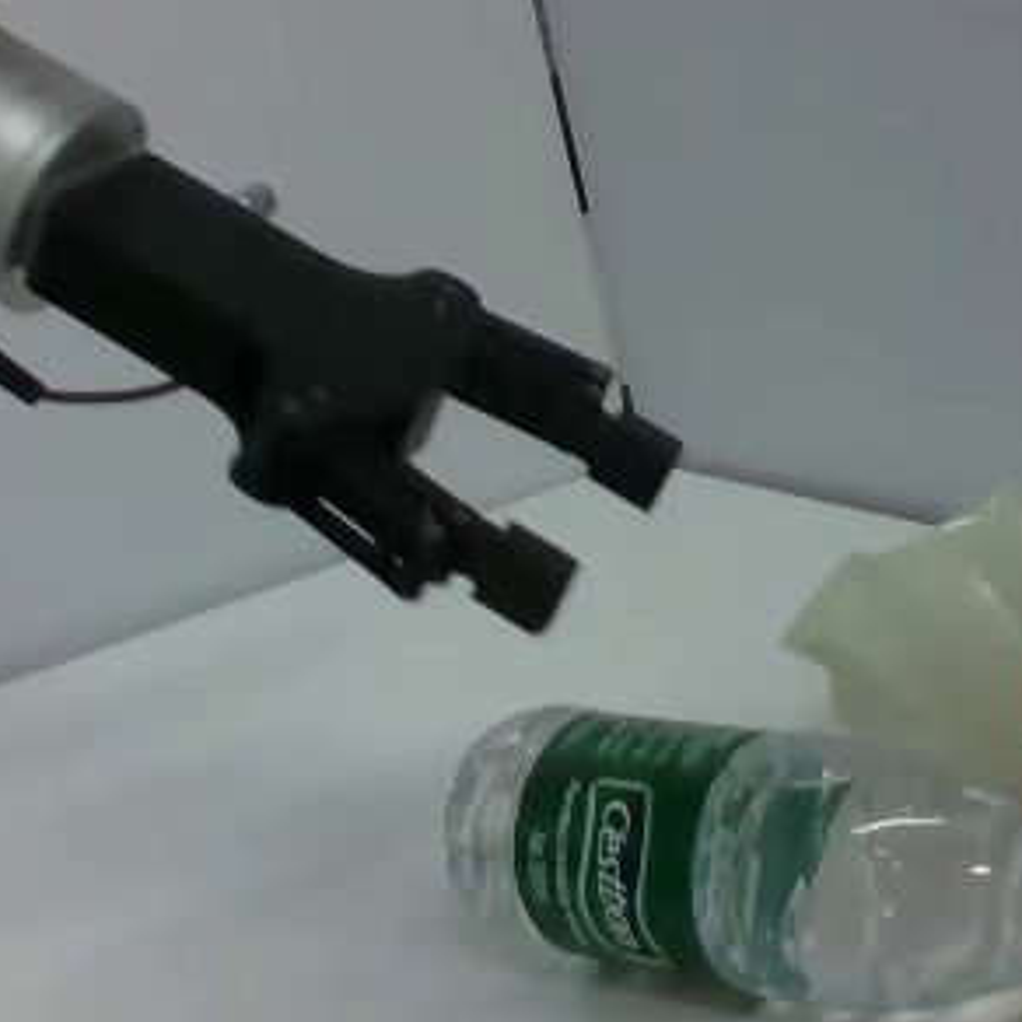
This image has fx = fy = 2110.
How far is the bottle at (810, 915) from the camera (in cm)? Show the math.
True size ≈ 6.2 cm
Edge pixels: (796, 1012), (838, 736)
Size in the image = sqrt((838 - 796)^2 + (1012 - 736)^2) = 279 px
Depth = focal length * true size / size in the image = 2110 * 6.2 / 279 = 46.9 cm
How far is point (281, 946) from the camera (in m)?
0.585
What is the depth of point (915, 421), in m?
0.810
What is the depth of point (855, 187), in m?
0.794
